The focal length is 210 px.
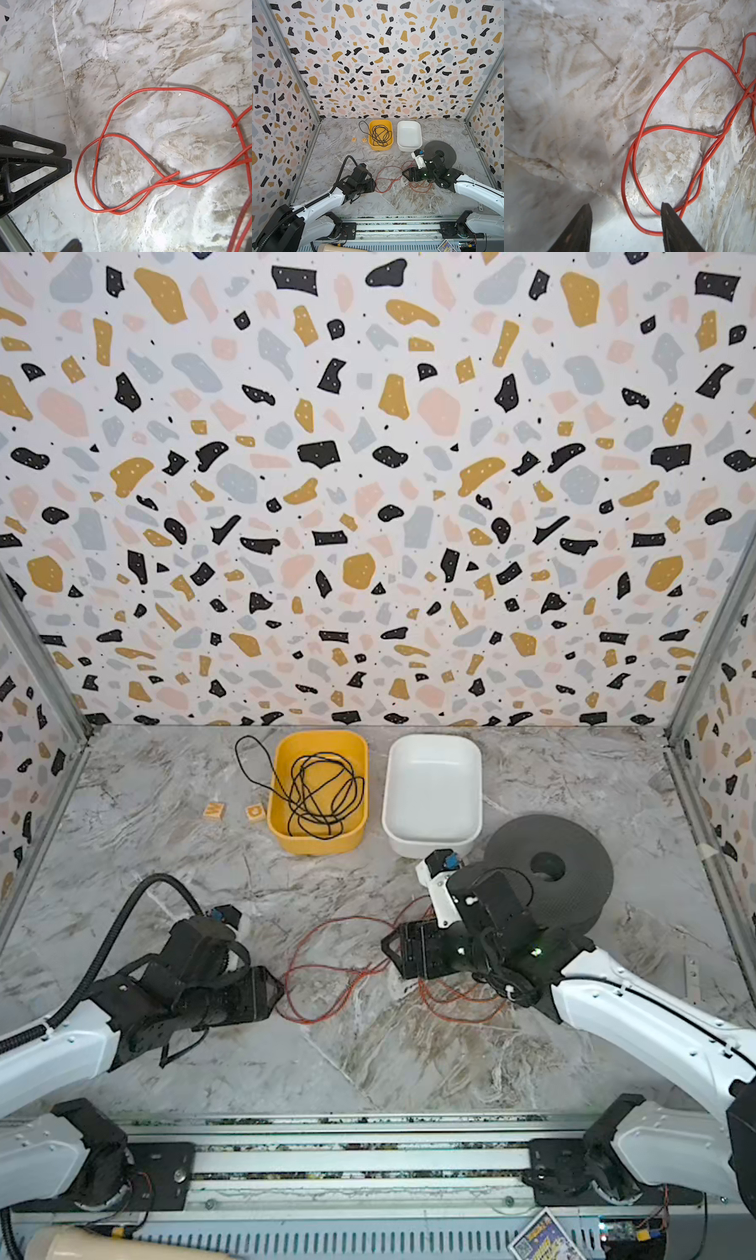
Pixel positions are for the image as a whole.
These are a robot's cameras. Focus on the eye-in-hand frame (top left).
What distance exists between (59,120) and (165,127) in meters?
0.19

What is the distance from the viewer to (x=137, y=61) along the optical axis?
286 mm

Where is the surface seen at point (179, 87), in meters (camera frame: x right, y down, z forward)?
(0.062, -0.041, 0.237)

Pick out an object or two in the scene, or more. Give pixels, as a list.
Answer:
- wire (159, 90)

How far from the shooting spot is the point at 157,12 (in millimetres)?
281

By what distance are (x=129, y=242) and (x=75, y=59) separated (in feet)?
0.89

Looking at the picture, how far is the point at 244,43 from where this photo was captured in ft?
0.65

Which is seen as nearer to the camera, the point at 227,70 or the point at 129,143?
the point at 227,70

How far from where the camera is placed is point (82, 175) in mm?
304

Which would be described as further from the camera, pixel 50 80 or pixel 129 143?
pixel 50 80

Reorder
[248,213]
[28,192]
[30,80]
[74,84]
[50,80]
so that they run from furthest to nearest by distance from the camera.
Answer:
[30,80]
[50,80]
[74,84]
[28,192]
[248,213]

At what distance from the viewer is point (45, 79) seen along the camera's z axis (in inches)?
16.26

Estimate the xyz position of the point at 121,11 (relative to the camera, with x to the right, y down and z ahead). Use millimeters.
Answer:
(-3, -159, 325)

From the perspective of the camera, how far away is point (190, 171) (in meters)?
0.21

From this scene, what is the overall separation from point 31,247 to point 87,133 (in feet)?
0.59

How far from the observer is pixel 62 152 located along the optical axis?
0.30 m

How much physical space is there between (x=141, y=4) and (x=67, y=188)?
262 millimetres

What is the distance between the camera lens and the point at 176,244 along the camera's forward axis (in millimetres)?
204
